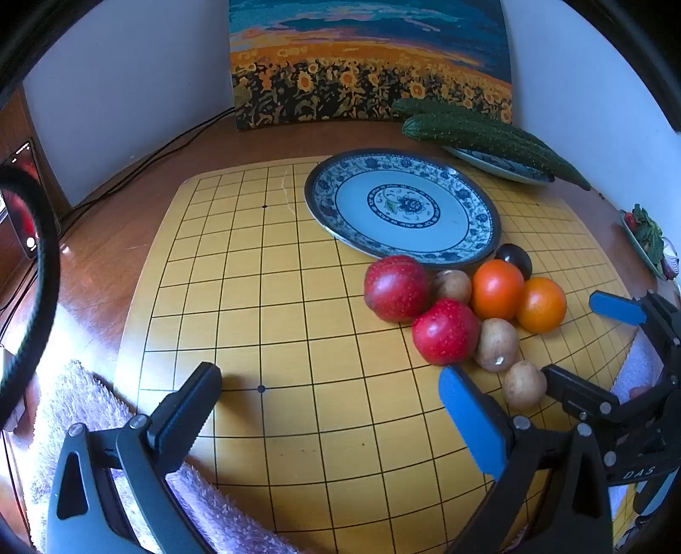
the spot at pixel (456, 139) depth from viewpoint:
20 cm
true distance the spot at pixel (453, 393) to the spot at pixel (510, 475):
5 cm
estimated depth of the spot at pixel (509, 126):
24 cm
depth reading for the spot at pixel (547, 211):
20 cm
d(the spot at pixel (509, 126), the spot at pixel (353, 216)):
30 cm
